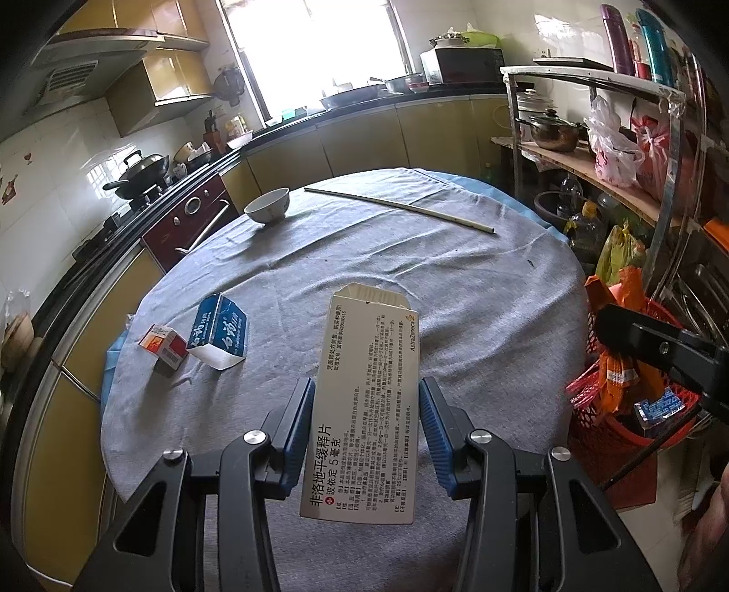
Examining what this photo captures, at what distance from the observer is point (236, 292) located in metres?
0.437

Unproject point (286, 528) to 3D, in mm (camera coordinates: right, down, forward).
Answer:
(-63, 177, 172)

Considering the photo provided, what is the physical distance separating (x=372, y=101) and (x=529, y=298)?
4.546 ft

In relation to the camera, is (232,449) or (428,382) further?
(428,382)

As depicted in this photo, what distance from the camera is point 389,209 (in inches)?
19.64

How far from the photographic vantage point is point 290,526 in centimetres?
17.3

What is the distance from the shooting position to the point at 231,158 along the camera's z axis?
3.711ft

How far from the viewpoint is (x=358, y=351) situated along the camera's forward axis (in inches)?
4.82

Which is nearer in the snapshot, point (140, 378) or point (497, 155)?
point (140, 378)

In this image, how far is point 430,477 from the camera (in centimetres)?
18.2

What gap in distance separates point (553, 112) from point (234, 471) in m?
1.117

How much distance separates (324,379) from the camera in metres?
0.113

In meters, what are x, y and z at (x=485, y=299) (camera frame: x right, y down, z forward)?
(0.134, -0.014, 0.288)

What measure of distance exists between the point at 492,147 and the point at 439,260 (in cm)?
142.1

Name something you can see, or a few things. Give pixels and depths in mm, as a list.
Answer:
- long white medicine box (369, 410): 110 mm
- grey-clothed tabletop (456, 283): 317 mm
- thin stick (404, 206): 483 mm

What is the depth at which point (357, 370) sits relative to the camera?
11.8 cm

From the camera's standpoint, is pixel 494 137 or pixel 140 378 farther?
pixel 494 137
